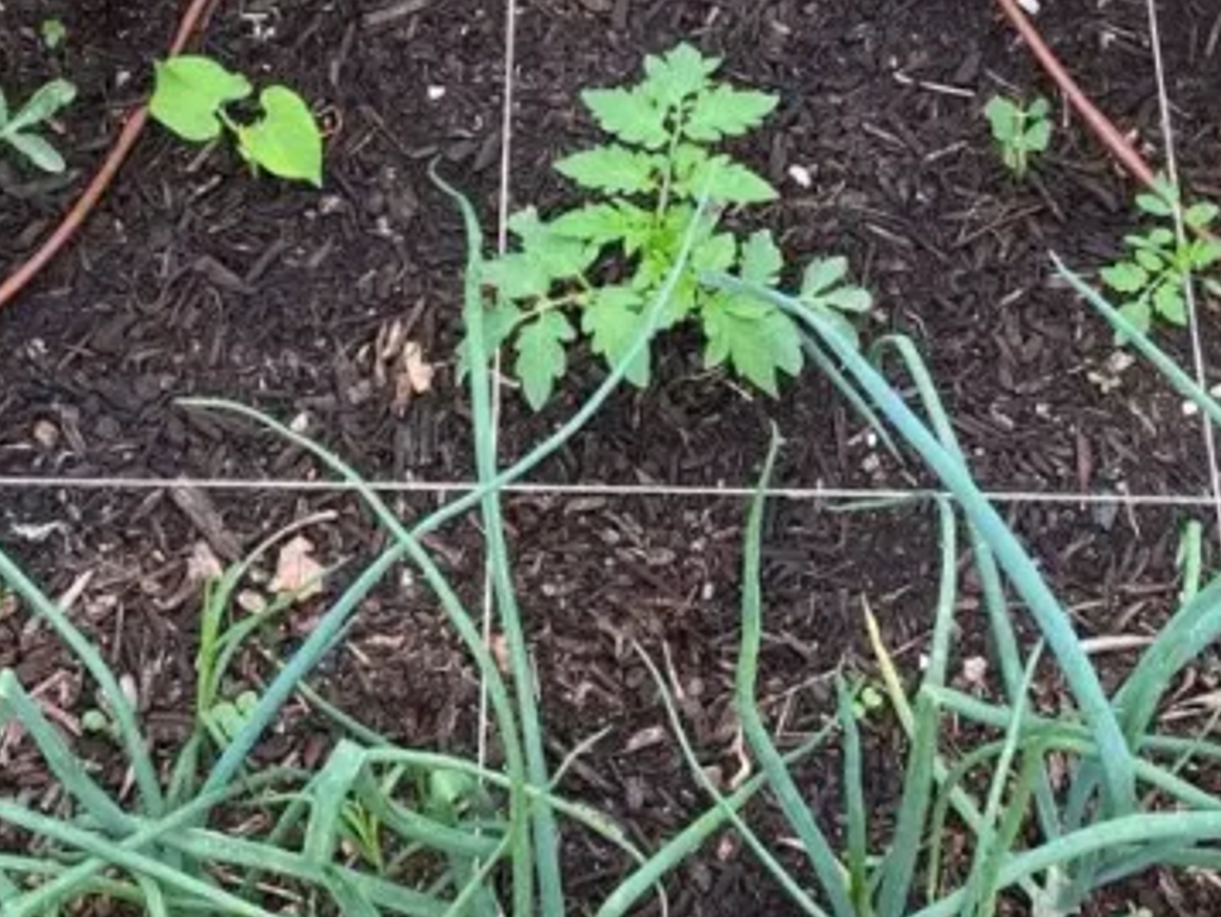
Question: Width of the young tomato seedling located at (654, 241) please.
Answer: 0.178 m

